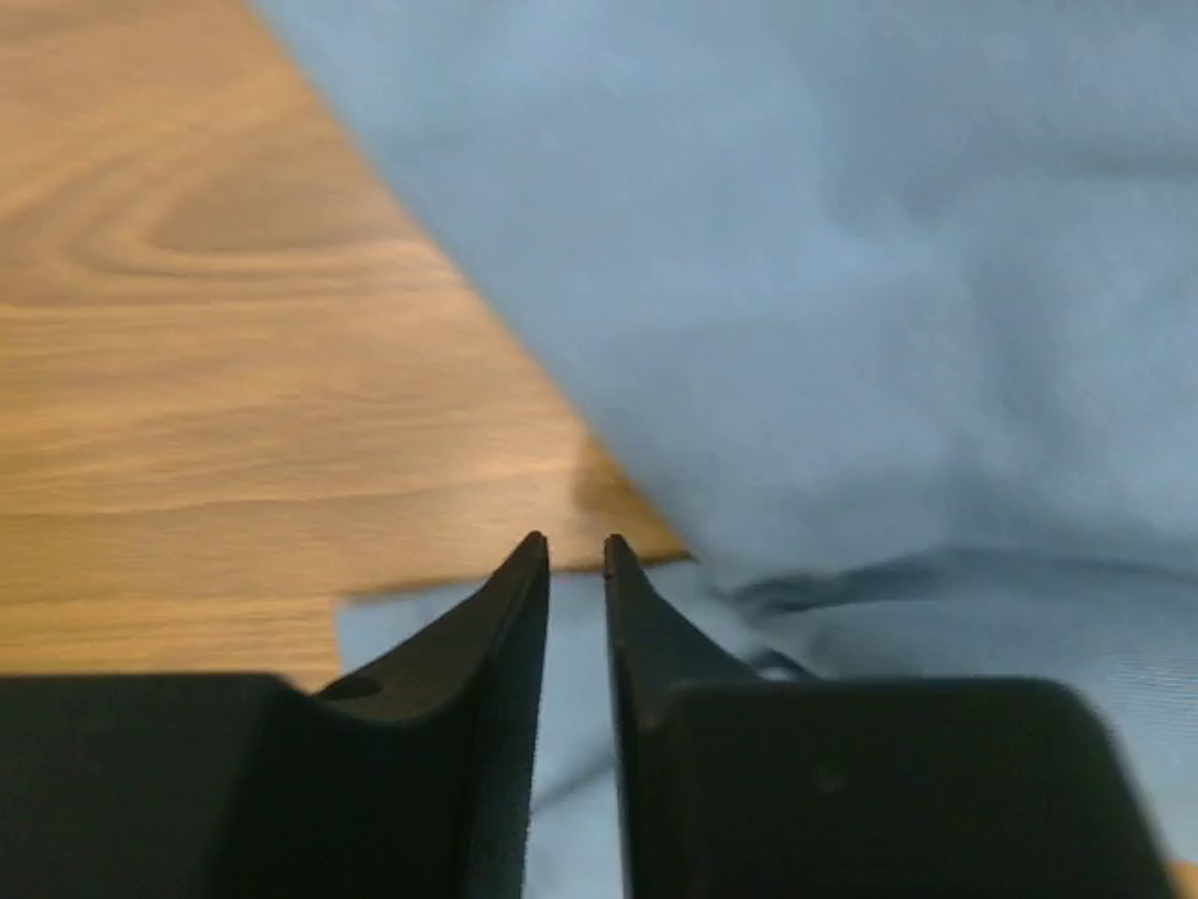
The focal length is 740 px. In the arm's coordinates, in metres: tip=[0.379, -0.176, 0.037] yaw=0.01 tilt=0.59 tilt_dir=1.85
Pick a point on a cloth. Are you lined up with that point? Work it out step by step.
Cloth: at (847, 261)
Where the gripper would land: (590, 517)
Offset right in the picture ≈ 0.051 m
Offset up in the picture ≈ 0.056 m
Picture right, in the arm's axes = (cos(yaw), sin(yaw)) = (cos(0.01), sin(0.01)) = (1.000, 0.010)
Picture up, in the arm's axes = (-sin(yaw), cos(yaw)) = (-0.010, 1.000)
Move = offset right * picture right + offset up * picture up = 0.051 * (1.000, 0.010) + 0.056 * (-0.010, 1.000) = (0.050, 0.057) m
Goal = tip + move = (0.379, -0.176) + (0.050, 0.057) = (0.429, -0.119) m
Distance to move = sqrt(0.050^2 + 0.057^2) = 0.076 m
Lined up (within 0.02 m)? 0.076 >= 0.02, so no
